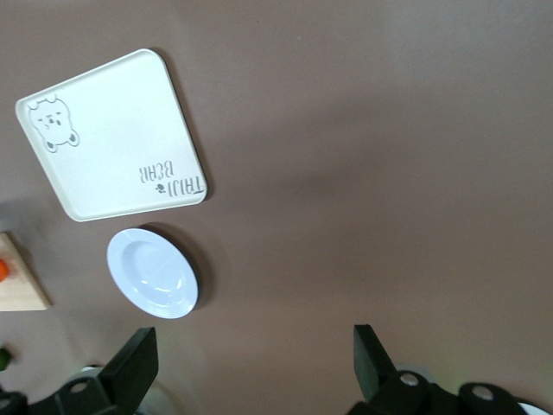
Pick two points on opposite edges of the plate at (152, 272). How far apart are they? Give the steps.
True span ≈ 22.0 cm
Edge pixels: (114, 236), (190, 311)
Apparent span = √((190 - 114)² + (311 - 236)²) = 107 px
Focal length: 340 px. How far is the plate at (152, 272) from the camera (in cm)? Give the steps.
Distance = focal length × true span / apparent span = 340 × 22.0 / 107 = 69.9 cm
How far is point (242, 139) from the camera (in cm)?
53.9
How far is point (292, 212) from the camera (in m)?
0.560
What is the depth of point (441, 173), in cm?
45.8
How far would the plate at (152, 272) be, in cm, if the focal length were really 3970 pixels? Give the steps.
Distance = focal length × true span / apparent span = 3970 × 22.0 / 107 = 816.3 cm
